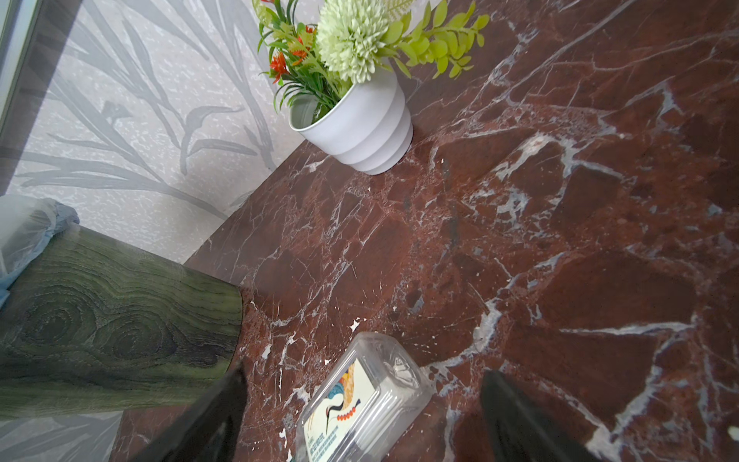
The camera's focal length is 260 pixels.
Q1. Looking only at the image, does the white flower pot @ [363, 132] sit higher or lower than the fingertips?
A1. higher

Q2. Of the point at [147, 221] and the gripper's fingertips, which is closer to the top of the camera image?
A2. the point at [147, 221]

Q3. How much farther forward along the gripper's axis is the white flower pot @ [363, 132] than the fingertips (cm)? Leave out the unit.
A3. 23.0

